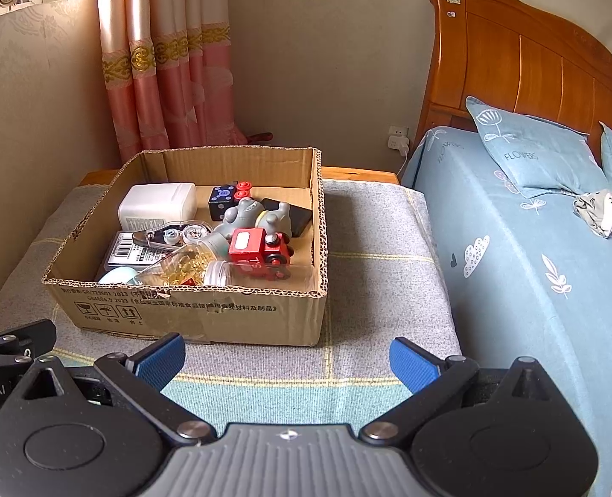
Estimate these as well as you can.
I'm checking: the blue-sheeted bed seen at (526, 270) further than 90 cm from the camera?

No.

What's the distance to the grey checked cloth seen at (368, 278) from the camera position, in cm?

~34 cm.

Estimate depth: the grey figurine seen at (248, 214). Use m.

~0.31 m.

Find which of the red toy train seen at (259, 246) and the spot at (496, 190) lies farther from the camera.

The spot at (496, 190).

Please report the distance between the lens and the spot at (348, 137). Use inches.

~51 in.

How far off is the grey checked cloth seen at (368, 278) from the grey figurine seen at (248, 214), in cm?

~15 cm.

